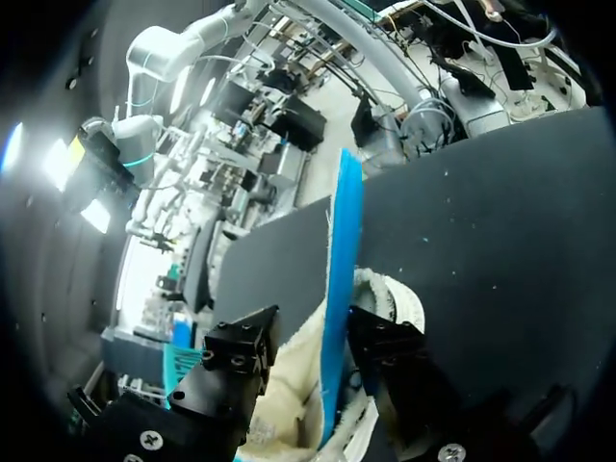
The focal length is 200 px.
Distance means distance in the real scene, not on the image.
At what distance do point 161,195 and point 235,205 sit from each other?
141.6cm

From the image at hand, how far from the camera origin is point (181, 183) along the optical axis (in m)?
1.61

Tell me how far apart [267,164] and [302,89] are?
9.261ft

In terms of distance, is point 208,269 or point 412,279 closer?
point 412,279

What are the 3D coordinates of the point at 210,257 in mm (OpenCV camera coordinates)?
(-641, 128, 1144)

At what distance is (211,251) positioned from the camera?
3.788 feet

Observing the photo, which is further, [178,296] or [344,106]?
[178,296]

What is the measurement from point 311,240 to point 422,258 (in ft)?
0.55

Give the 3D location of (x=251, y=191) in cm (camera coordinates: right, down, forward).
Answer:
(-72.6, -53.6, 226.8)

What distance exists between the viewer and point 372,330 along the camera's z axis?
0.266 feet

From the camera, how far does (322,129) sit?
2.08 meters

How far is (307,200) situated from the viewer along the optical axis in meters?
1.85

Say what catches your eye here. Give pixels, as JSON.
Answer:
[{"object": "insole", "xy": [340, 279]}]

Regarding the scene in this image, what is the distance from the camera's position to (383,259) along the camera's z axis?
0.19 m

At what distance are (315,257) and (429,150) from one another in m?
0.88

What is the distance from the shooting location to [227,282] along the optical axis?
55.1 cm

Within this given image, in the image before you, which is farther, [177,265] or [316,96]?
[177,265]

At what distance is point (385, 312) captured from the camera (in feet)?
0.35
